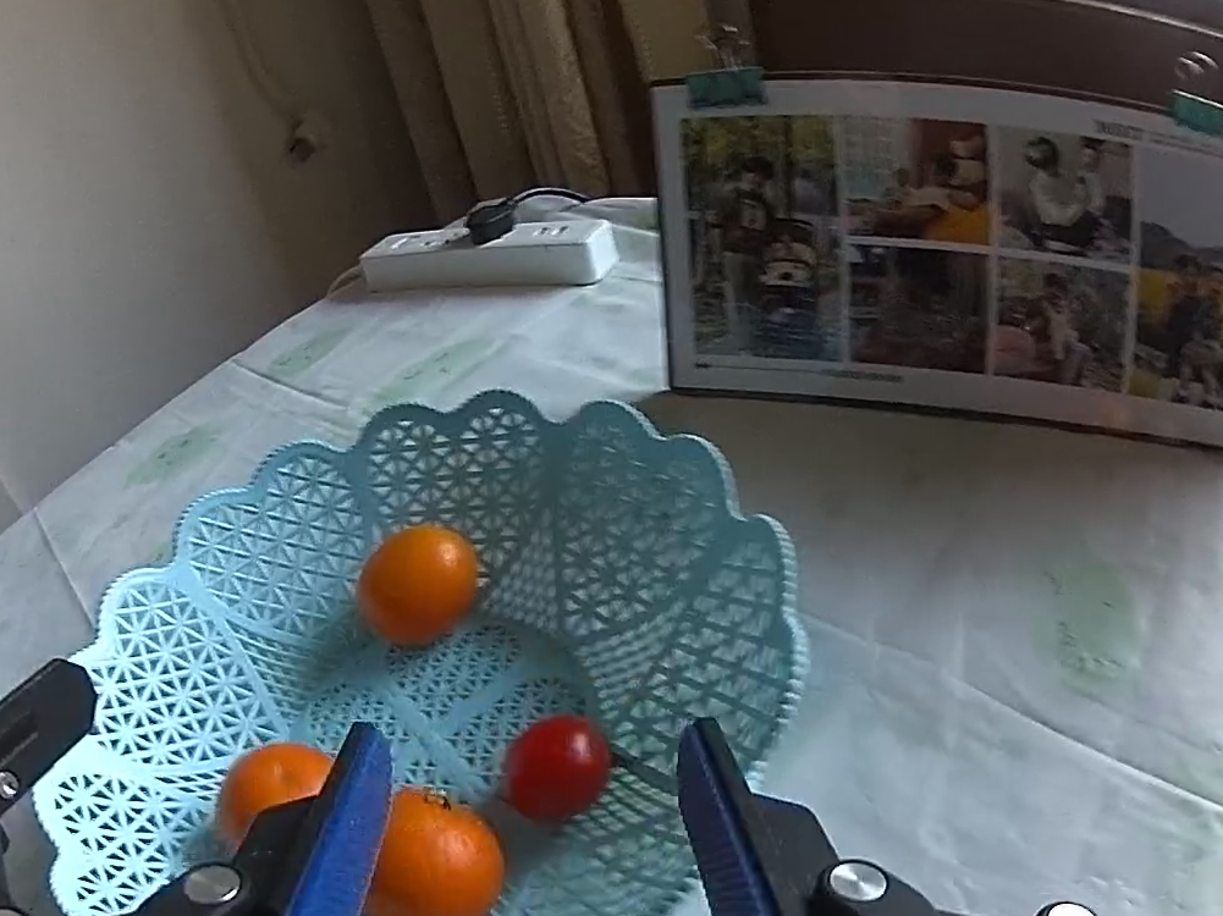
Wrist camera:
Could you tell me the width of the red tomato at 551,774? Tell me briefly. Around 2.7 centimetres across.
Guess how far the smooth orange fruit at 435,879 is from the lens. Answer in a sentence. It's about 15.9 centimetres away.
